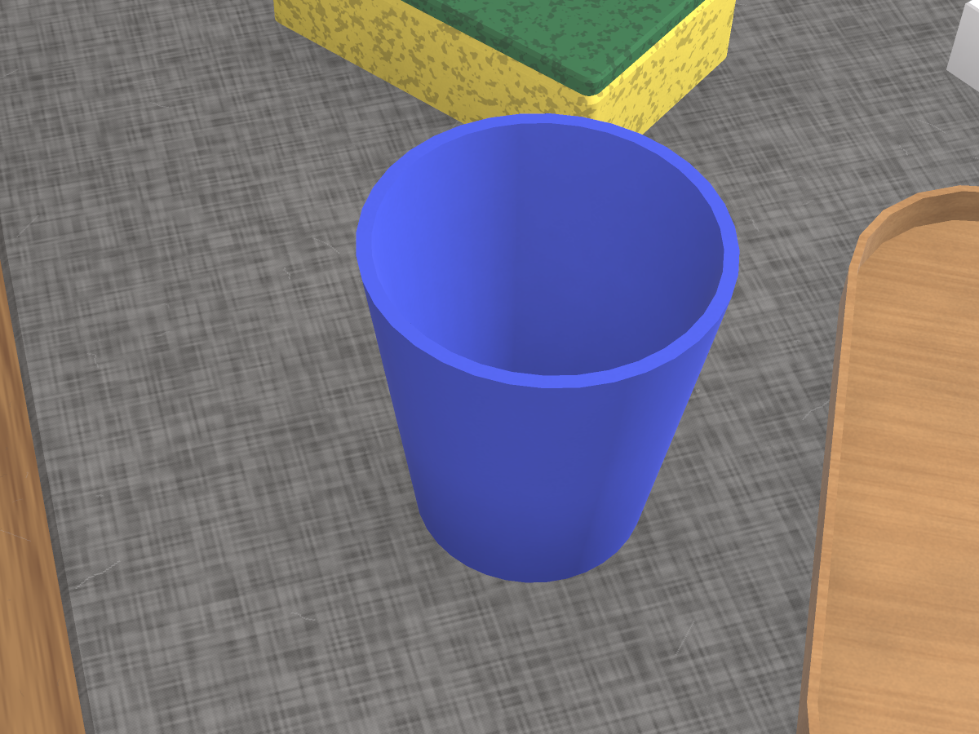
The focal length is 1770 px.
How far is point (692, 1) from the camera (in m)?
0.461
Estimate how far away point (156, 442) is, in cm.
40.8
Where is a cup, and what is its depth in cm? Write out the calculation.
Pixel: (545, 296)
Endpoints: (514, 114), (620, 547)
Size in pixels = √((620 − 514)² + (547 − 114)²) = 446 px
True size ≈ 9.7 cm
Depth = focal length × true size / size in pixels = 1770 × 9.7 / 446 = 38.5 cm
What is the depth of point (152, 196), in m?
0.460
